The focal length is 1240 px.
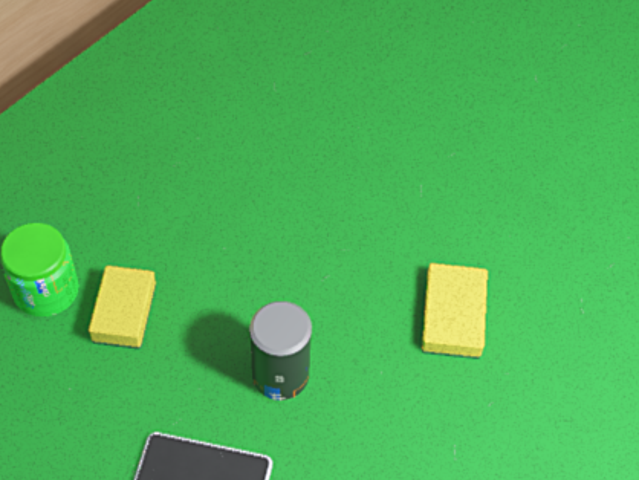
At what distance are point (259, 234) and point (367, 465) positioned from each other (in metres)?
0.328

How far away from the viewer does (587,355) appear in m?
1.460

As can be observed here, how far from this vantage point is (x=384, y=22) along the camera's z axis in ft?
5.675

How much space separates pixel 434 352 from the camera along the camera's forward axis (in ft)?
4.761

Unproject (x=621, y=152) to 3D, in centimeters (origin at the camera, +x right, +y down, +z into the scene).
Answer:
(39.8, -11.6, 162.1)

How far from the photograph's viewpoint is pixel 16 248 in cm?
140.8

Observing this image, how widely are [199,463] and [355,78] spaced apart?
0.584 metres

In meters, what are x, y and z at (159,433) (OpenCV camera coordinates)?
(-0.177, 0.215, 1.389)

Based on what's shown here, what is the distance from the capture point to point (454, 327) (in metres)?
1.439

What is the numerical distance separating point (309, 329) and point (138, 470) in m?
0.245

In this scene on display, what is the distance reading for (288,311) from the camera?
134.3cm

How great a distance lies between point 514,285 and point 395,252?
0.151m

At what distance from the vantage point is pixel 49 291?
55.97 inches

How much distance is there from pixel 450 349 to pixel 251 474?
272mm

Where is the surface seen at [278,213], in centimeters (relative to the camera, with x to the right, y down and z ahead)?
(-5.1, -3.3, 155.6)

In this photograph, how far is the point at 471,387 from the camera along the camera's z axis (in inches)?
56.47

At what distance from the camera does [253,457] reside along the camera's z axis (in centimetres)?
137.4
